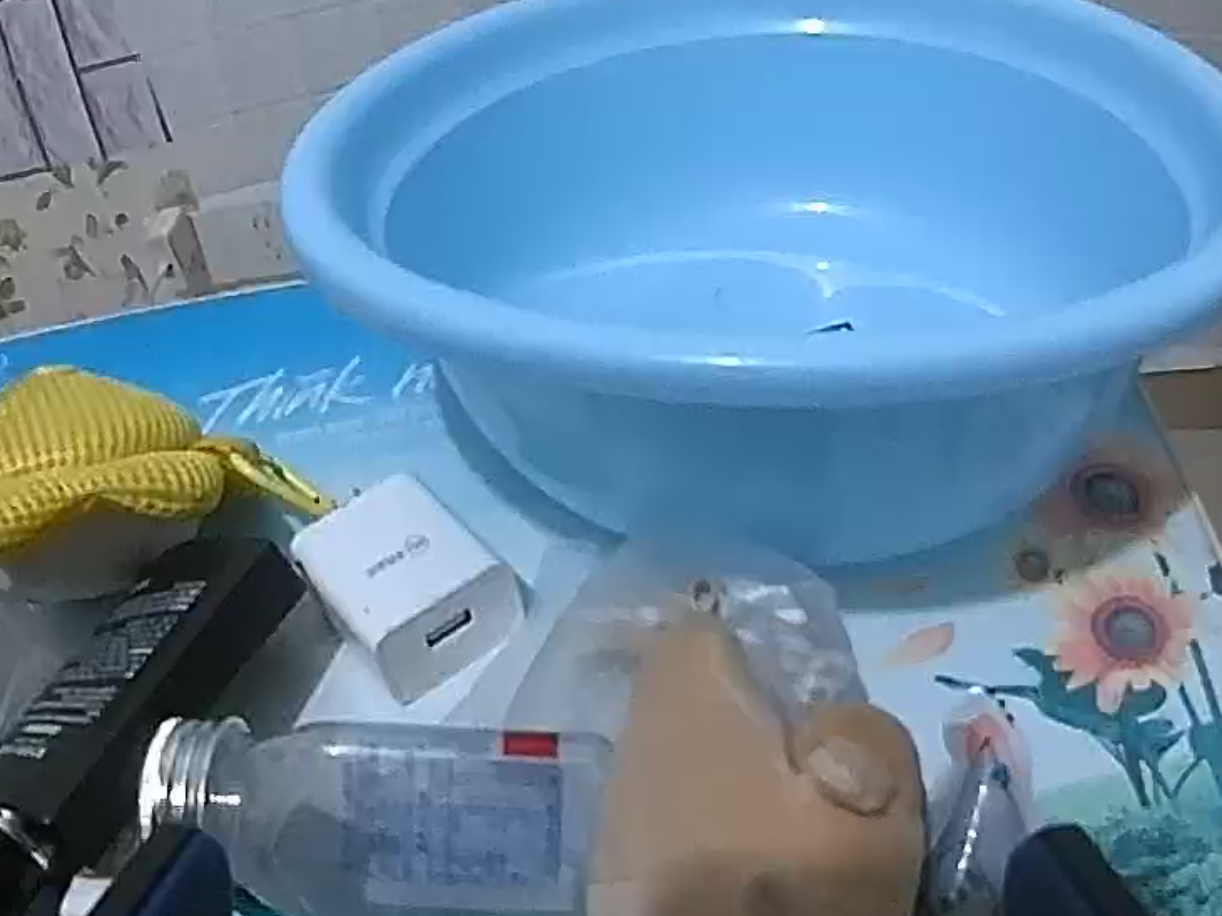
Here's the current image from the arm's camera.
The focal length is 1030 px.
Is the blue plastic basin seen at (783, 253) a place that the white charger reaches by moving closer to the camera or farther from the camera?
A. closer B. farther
B. farther
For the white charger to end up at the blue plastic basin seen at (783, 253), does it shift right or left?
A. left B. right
B. right
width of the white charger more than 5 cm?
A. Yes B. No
B. No
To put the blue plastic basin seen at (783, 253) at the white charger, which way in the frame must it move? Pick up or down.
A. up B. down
B. down
